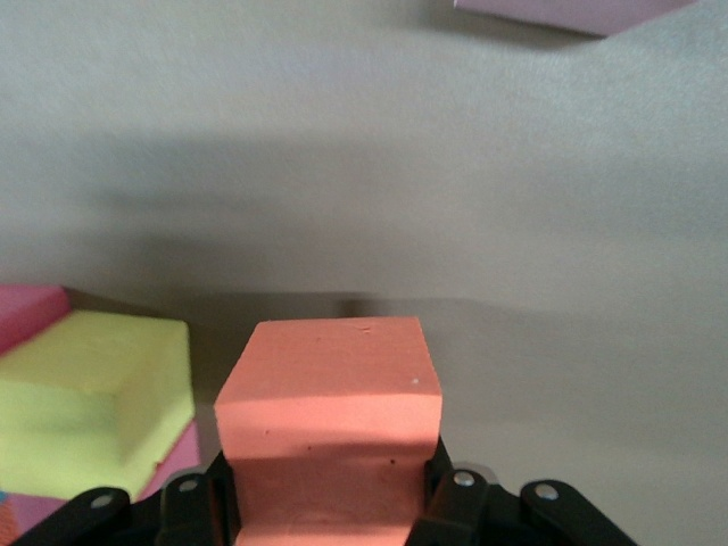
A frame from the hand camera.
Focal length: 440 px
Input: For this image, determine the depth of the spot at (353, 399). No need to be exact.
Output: ~11 centimeters
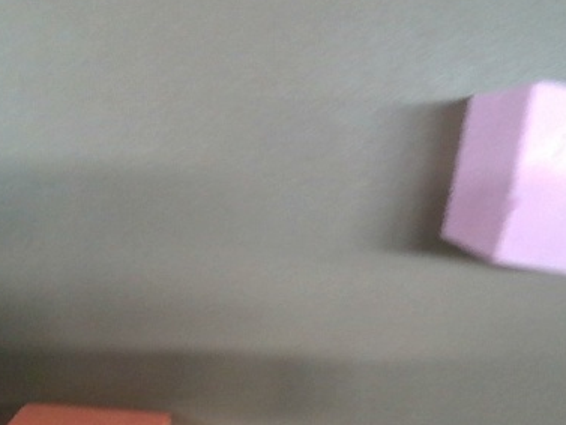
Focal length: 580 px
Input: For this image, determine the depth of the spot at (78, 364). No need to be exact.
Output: ~25 centimeters
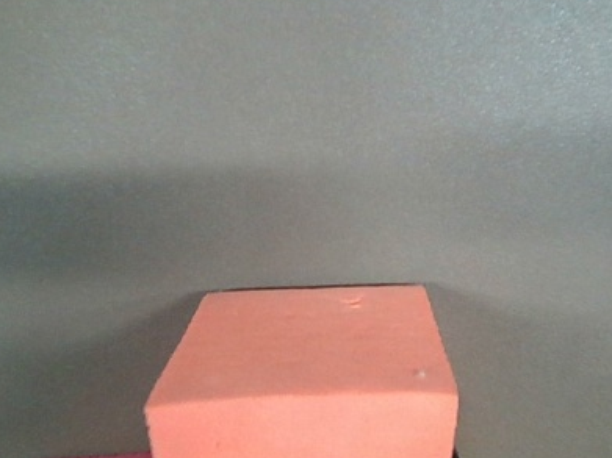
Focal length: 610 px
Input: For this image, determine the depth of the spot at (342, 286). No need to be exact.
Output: ~18 centimeters
